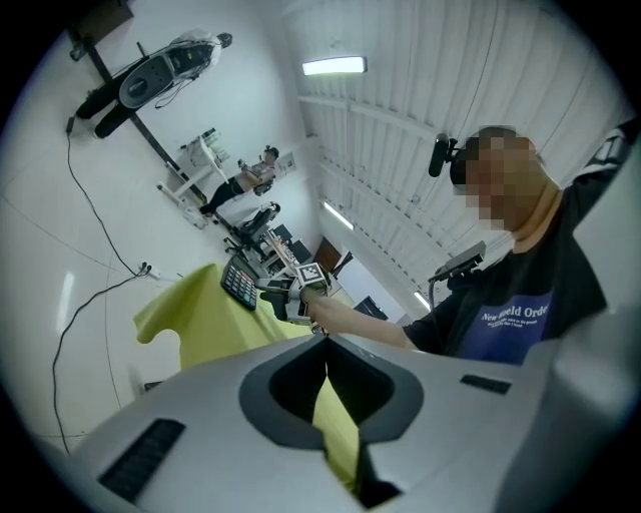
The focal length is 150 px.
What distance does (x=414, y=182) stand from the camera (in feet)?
6.256

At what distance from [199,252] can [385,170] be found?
295.2cm

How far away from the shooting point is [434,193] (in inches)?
68.28

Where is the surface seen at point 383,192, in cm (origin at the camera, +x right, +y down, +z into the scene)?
(109.3, -121.5, 259.4)

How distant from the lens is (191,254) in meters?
1.347

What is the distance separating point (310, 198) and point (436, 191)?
135.06 inches

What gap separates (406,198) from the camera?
2235mm

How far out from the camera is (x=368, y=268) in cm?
439.5

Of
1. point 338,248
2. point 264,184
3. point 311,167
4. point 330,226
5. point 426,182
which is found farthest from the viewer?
point 338,248

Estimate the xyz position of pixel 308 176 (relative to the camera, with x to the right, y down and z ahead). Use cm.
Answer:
(-40.9, -214.9, 371.3)

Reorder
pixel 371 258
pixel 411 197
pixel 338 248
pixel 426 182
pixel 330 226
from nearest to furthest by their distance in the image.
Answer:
pixel 426 182 < pixel 411 197 < pixel 371 258 < pixel 330 226 < pixel 338 248

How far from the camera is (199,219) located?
1763 millimetres

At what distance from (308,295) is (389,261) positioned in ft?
12.768

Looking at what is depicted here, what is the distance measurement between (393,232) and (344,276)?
5310 millimetres

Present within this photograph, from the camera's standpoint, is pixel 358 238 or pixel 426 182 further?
pixel 358 238

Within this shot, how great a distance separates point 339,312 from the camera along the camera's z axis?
0.336 m

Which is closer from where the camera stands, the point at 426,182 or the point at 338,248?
the point at 426,182

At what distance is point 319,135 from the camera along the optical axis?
2.847 metres

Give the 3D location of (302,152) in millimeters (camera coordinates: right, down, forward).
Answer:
(-495, -2425, 3060)

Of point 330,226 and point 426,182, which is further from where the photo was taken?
point 330,226

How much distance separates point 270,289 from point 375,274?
419.8 centimetres

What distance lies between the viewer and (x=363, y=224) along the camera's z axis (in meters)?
3.968

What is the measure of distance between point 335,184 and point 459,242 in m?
3.131
